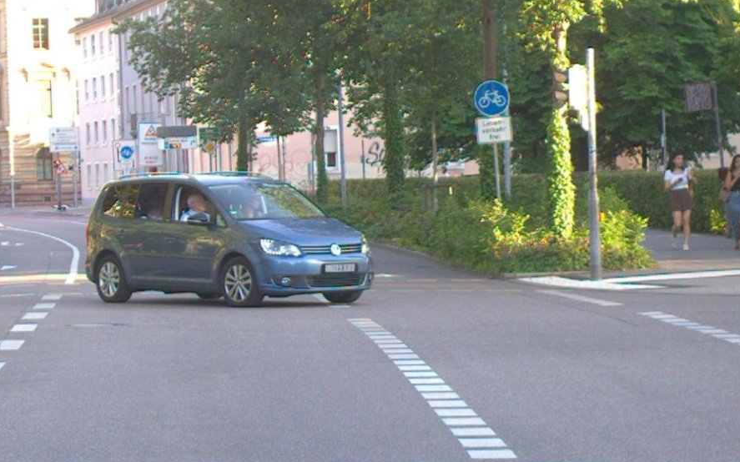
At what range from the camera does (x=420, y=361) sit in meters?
23.7

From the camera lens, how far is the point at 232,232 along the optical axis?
113ft

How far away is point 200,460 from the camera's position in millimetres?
15749

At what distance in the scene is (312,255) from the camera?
111 ft

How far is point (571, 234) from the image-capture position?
44.2 meters

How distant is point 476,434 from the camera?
17286mm

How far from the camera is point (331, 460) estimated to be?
51.9ft

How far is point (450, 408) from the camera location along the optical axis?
63.2ft

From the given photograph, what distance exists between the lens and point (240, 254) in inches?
1353
